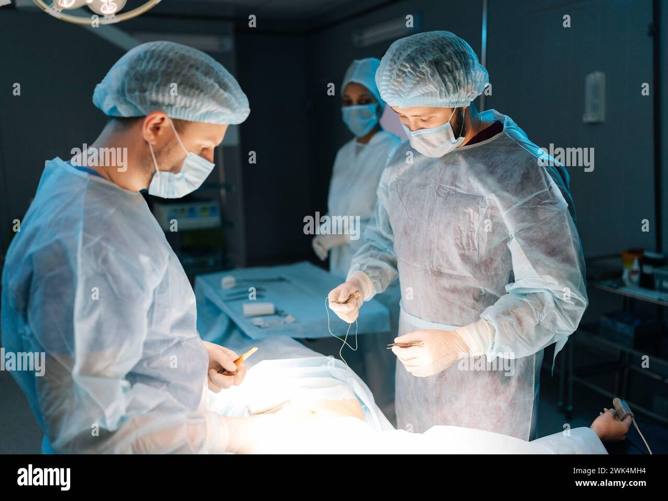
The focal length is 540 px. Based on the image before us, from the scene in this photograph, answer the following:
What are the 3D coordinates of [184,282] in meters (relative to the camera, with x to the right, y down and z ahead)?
(-0.36, 0.08, 1.30)

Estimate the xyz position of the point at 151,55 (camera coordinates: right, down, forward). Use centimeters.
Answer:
(-39, -42, 116)

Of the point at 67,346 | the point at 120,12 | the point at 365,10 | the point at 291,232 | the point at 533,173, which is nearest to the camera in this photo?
the point at 67,346

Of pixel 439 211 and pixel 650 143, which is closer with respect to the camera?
pixel 439 211

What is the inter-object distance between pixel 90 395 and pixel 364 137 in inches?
95.5

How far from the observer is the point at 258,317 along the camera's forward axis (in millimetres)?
2370

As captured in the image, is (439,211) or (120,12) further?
(120,12)

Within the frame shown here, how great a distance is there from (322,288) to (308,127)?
3593 mm

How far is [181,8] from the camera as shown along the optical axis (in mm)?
3722

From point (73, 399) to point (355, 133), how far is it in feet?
7.94

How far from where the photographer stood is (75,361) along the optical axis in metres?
1.04

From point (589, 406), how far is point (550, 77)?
1.78 metres

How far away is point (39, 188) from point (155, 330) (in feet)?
1.37

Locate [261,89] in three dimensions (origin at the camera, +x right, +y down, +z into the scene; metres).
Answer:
(-0.79, -1.74, 5.85)

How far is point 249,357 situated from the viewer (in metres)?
1.96

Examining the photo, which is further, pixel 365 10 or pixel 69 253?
pixel 365 10

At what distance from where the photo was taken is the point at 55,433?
3.55 feet

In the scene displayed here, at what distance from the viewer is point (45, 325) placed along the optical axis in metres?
1.04

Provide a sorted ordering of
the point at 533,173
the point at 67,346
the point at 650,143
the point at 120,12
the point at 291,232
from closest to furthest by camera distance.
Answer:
1. the point at 67,346
2. the point at 533,173
3. the point at 120,12
4. the point at 650,143
5. the point at 291,232

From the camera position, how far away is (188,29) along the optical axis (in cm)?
393

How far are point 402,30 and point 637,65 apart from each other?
5.32ft

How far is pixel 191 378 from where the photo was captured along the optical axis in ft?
4.21

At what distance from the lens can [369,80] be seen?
2977 mm
